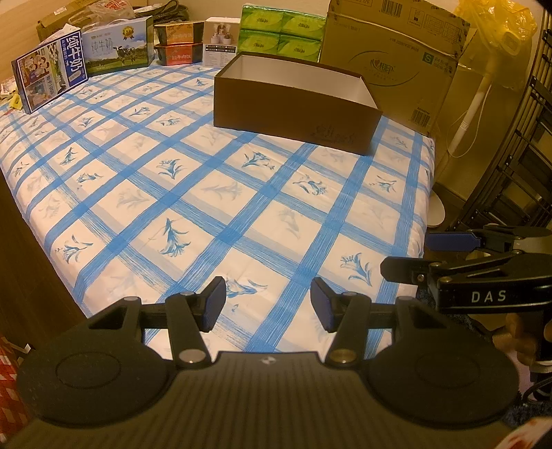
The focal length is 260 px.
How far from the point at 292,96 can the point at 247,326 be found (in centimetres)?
40.9

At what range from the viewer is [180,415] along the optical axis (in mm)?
39

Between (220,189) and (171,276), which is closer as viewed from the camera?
(171,276)

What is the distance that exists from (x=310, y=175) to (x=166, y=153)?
0.909 feet

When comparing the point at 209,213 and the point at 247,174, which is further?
the point at 247,174

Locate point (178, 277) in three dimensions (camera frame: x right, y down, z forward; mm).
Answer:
(-115, 74, 307)

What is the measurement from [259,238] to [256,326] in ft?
0.416

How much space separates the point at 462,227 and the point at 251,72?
1.123 m

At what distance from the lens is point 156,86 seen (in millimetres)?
663

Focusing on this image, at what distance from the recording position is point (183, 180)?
0.418 metres

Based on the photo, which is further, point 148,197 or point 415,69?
point 415,69

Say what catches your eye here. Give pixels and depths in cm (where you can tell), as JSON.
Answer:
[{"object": "blue-and-white checked sheet", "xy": [207, 193], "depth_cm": 40.4}, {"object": "open brown cardboard box", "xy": [296, 114], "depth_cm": 48.6}, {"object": "large cardboard carton", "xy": [393, 65], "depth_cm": 57.8}, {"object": "fan stand", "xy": [469, 114], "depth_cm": 75.6}, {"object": "dark metal rack", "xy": [517, 165]}]

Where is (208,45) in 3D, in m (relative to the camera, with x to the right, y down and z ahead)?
(-0.211, -0.605, 0.731)

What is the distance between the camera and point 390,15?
476mm

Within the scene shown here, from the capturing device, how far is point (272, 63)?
2.031 feet

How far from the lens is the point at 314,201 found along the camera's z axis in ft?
1.387

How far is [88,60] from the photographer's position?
0.678m

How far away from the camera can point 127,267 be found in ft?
0.992
